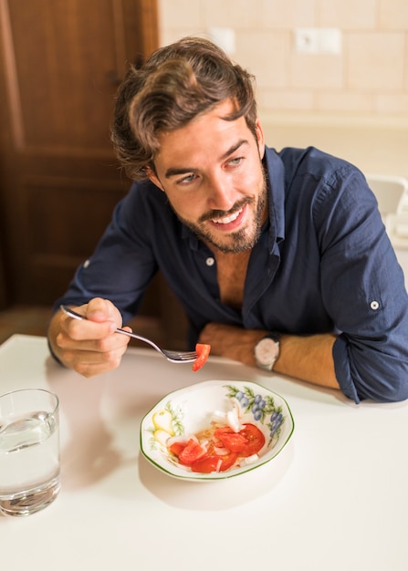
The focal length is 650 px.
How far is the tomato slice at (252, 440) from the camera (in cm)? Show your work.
Endpoints: (249, 423), (249, 456)
True size ≈ 5.3 cm
Apparent size = 456 - 423 = 33 px
Depth = focal length * true size / apparent size = 650 * 5.3 / 33 = 104.4 cm
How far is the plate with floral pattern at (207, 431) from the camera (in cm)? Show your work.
Endpoints: (140, 431), (293, 431)
True size ≈ 24.9 cm
Apparent size = 293 - 140 = 153 px
Depth = focal length * true size / apparent size = 650 * 24.9 / 153 = 105.8 cm
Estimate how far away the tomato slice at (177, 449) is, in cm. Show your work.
Endpoints: (184, 441), (173, 455)
True size ≈ 2.7 cm
Apparent size = sqrt((184 - 173)^2 + (455 - 441)^2) = 18 px
Depth = focal length * true size / apparent size = 650 * 2.7 / 18 = 97.5 cm
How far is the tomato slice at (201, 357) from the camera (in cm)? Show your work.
Endpoints: (200, 343), (195, 371)
True size ≈ 5.0 cm
Apparent size = sqrt((200 - 195)^2 + (371 - 343)^2) = 28 px
Depth = focal length * true size / apparent size = 650 * 5.0 / 28 = 116.1 cm
